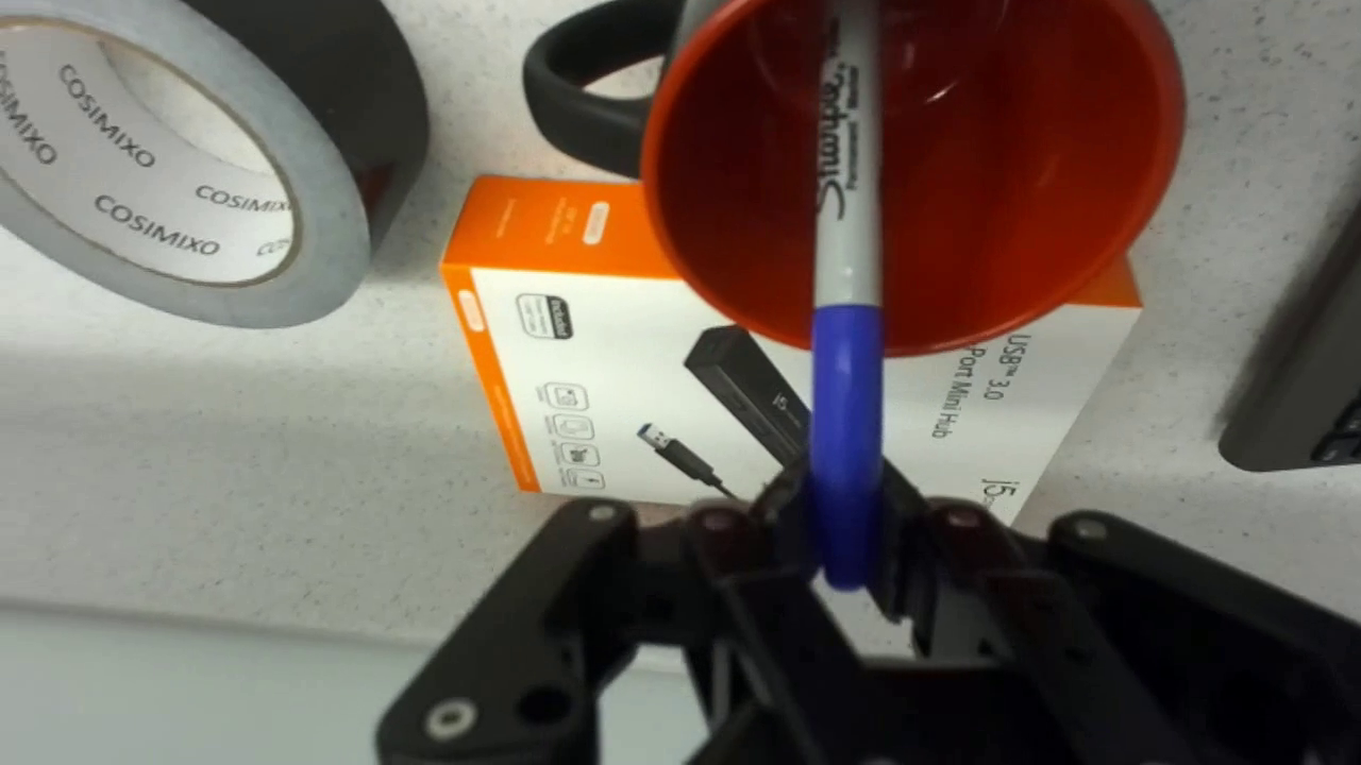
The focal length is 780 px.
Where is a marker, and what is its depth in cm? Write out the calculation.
Position in the image: (846, 392)
Edge pixels: (813, 294), (880, 295)
Size in pixels = √((880 - 813)² + (295 - 294)²) = 67 px
True size ≈ 1.3 cm
Distance = focal length × true size / size in pixels = 780 × 1.3 / 67 = 15.1 cm
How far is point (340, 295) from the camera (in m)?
0.228
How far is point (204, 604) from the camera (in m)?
0.318
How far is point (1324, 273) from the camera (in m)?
0.230
